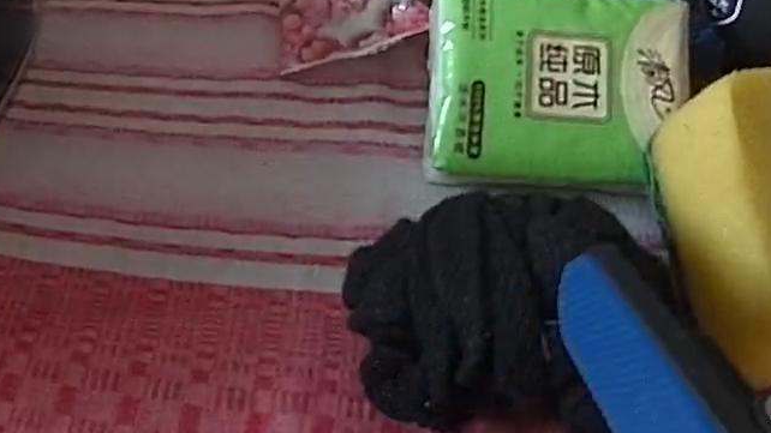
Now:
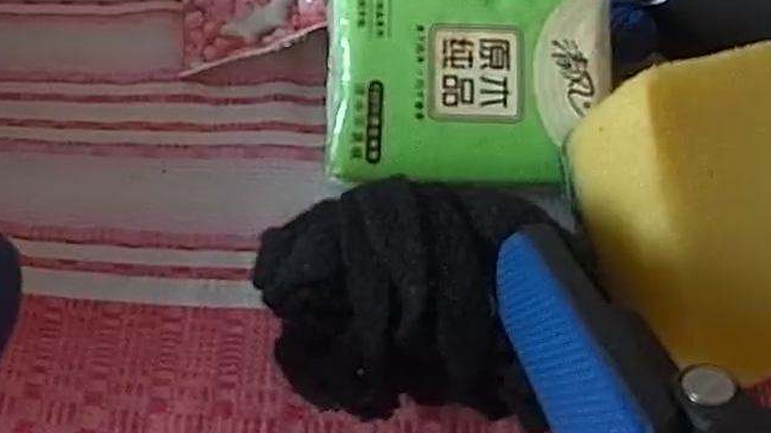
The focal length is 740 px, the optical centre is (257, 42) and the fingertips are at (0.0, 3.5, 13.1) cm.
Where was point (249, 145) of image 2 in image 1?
[346, 142]
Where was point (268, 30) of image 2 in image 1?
[364, 35]
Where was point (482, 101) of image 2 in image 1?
[574, 103]
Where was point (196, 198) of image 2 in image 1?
[297, 189]
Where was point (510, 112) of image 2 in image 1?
[600, 113]
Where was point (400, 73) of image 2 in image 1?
[500, 74]
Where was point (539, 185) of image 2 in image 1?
[623, 184]
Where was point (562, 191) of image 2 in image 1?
[645, 188]
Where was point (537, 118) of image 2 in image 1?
[623, 120]
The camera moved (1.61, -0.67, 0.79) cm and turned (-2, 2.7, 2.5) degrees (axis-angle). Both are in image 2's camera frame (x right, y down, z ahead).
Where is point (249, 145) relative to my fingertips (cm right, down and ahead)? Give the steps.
Same point in image 1: (346, 142)
Lens distortion: small
With the camera's turn undone = (346, 142) rotated by (2, -2.7, -2.5) degrees = (314, 112)
Shift in x = 314 - 249 = 65 px
Pixels from centre = 314 - 257 = 57 px
Depth = (focal length * move right - pixels from centre * move ahead) / shift = (740 * 1.61 - 57 * 0.79) / 65 = (1191.4 - 45.03) / 65 = 1146.37 / 65 = 17.6 cm
Right of the camera = (x - centre x) * depth / focal length = (249 - 257) * 17.6 / 740 = -0.2 cm
Down from the camera = (y - centre y) * depth / focal length = (145 - 42) * 17.6 / 740 = 2.4 cm
Offset = (right, down, depth) - fingertips = (-0.2, 2.4, 17.6) - (0.0, 3.5, 13.1) = (-0.2, -1.1, 4.5) cm
Between the fingers? no
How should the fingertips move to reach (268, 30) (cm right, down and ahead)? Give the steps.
Same point in image 1: (364, 35)
Lens distortion: small
With the camera's turn undone = (364, 35) rotated by (2, -2.7, -2.5) degrees = (328, 5)
Shift in x = 328 - 268 = 60 px
Pixels from centre = 328 - 257 = 71 px
Depth = (focal length * move right - pixels from centre * move ahead) / shift = (740 * 1.61 - 71 * 0.79) / 60 = (1191.4 - 56.09) / 60 = 1135.31 / 60 = 18.9 cm
Right of the camera = (x - centre x) * depth / focal length = (268 - 257) * 18.9 / 740 = 0.3 cm
Down from the camera = (y - centre y) * depth / focal length = (30 - 42) * 18.9 / 740 = -0.3 cm
Offset = (right, down, depth) - fingertips = (0.3, -0.3, 18.9) - (0.0, 3.5, 13.1) = (0.3, -3.8, 5.8) cm
Between the fingers? no
